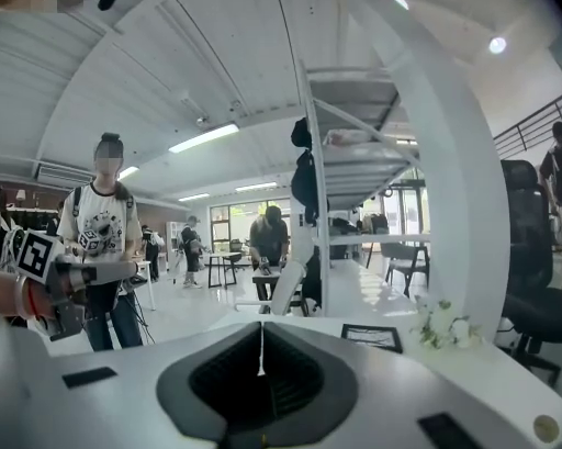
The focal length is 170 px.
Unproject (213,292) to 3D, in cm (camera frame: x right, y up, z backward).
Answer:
(-139.0, -140.3, -306.9)

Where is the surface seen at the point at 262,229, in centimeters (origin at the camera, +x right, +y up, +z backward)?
(-21.7, -6.5, -198.0)

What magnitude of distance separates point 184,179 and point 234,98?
3.133 meters

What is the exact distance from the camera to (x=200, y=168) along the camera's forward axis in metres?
3.732

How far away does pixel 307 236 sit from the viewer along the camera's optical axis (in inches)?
201.56

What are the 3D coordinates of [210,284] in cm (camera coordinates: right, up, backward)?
(-159.5, -135.8, -337.4)

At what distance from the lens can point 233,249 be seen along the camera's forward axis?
4289 millimetres

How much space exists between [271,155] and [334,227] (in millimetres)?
2528

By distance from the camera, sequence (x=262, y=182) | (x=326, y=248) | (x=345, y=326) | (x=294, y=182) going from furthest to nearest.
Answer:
(x=262, y=182)
(x=294, y=182)
(x=326, y=248)
(x=345, y=326)

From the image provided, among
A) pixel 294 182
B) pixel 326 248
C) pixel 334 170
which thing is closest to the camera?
pixel 326 248

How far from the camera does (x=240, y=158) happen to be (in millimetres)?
3618

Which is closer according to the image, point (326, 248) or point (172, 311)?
point (326, 248)

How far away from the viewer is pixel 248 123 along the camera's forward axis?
2275 mm

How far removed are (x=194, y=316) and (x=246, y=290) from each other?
1378 mm

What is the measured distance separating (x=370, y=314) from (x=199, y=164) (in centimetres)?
413.5

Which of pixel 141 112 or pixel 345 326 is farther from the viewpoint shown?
pixel 141 112

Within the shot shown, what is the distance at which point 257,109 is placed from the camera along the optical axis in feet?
7.139

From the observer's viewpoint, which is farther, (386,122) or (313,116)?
(386,122)

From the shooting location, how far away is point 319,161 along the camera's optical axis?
2.204ft

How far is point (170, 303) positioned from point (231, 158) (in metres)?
3.234

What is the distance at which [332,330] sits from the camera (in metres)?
0.433

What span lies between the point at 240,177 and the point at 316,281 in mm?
4051

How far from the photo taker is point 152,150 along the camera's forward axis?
2.593 m
